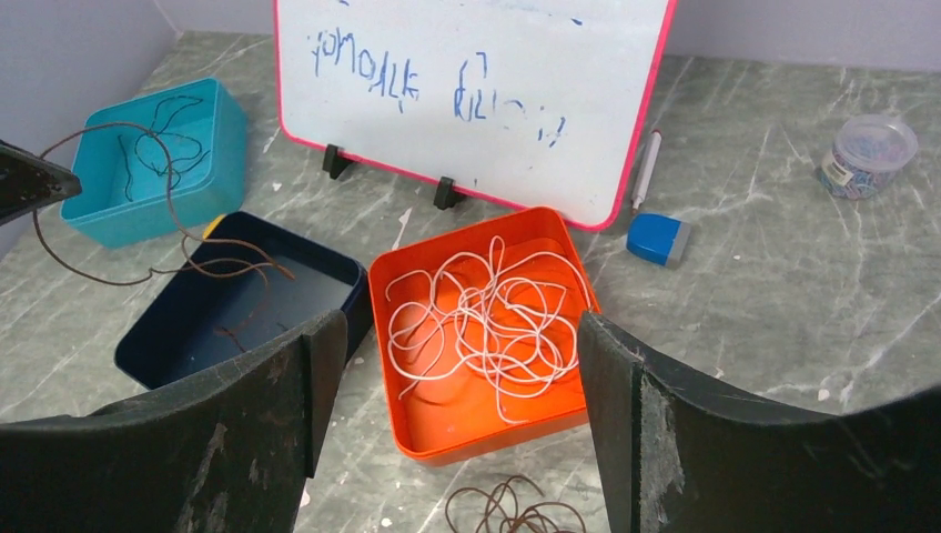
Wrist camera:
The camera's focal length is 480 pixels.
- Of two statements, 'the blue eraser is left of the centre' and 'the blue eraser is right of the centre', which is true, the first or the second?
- The second.
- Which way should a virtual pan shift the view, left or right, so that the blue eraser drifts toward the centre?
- Right.
